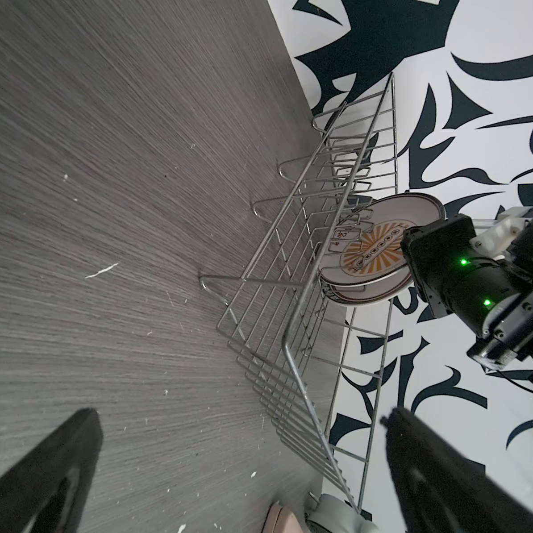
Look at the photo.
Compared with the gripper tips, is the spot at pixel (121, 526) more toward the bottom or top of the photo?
Bottom.
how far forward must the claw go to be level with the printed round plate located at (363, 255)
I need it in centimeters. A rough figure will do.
Approx. 36 cm.
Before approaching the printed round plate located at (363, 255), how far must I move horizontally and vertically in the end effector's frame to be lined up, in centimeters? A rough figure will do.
Right: 20 cm, down: 13 cm.
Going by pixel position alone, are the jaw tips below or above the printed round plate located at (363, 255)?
Below.
